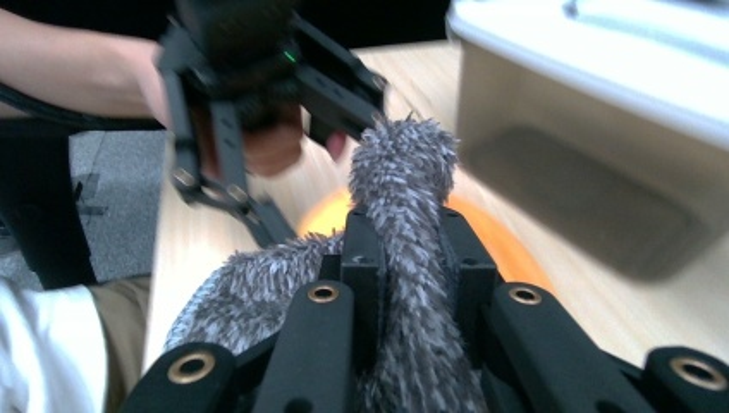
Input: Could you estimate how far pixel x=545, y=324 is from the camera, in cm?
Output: 6.2 centimetres from the camera.
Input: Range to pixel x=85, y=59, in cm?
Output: Looks like 26.1 centimetres.
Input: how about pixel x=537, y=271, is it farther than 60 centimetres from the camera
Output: Nope.
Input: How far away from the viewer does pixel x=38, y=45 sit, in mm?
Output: Approximately 261 millimetres.
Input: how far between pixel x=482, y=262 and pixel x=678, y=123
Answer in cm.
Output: ~17.3 centimetres
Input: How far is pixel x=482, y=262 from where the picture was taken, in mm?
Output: 73 millimetres, roughly.
